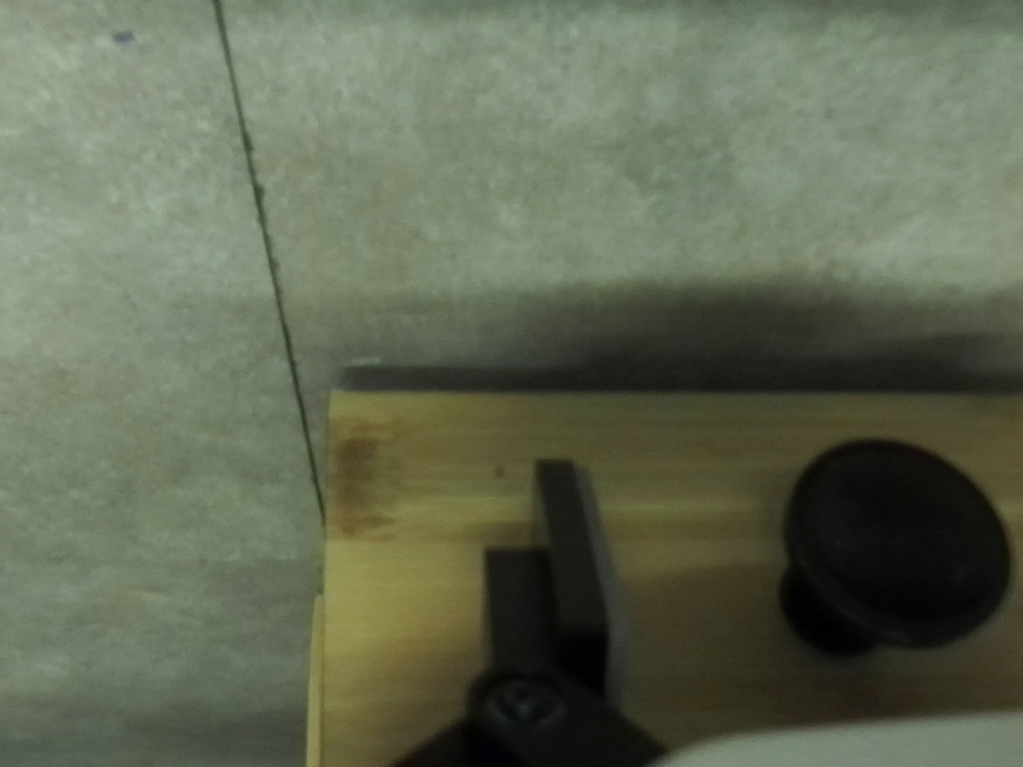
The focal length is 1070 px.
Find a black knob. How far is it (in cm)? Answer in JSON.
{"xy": [898, 542], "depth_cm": 15.5}
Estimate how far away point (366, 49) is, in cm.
12.9
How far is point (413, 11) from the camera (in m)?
0.124
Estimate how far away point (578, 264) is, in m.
0.165
